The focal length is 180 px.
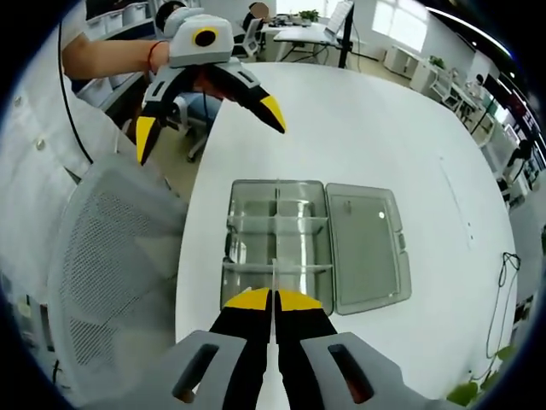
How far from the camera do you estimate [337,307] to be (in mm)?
160

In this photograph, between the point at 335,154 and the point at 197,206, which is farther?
the point at 335,154

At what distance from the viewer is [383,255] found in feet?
0.66

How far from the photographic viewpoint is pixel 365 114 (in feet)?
1.22

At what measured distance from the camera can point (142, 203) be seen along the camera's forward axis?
196mm

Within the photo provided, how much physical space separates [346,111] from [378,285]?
38.8 centimetres

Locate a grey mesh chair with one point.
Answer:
(111, 247)

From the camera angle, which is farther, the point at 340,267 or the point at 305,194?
the point at 305,194

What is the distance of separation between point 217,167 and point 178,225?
0.12m

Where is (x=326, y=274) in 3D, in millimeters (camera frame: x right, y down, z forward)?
(60, 75, 190)

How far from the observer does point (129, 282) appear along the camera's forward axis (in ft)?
0.53

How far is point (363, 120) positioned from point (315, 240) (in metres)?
0.33

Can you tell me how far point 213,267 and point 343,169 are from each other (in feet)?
0.83

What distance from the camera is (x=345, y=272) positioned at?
190mm

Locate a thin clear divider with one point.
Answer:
(275, 274)

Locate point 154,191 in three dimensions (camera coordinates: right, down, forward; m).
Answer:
(-0.165, -0.024, 0.211)

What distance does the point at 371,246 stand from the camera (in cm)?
20.6

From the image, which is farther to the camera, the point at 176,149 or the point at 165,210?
the point at 176,149

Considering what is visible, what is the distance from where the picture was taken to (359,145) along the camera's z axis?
0.32m
